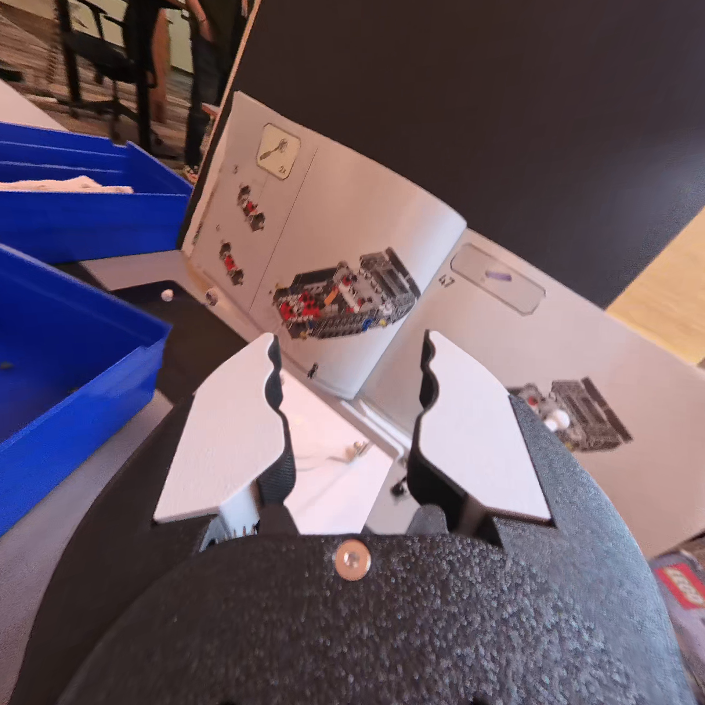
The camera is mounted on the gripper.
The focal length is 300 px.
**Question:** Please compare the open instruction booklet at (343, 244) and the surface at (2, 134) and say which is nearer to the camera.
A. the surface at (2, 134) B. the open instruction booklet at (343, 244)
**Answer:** B. the open instruction booklet at (343, 244)

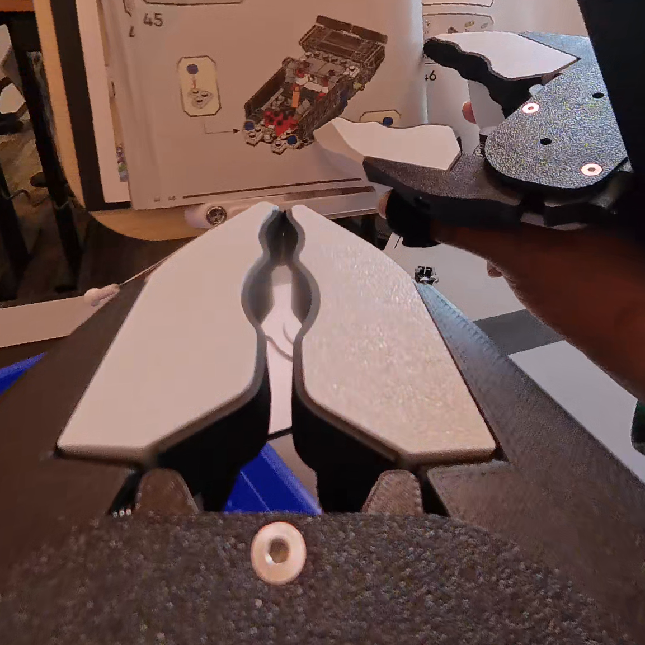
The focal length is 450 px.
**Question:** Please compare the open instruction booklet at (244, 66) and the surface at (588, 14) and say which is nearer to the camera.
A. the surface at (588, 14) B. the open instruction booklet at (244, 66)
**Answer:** A. the surface at (588, 14)

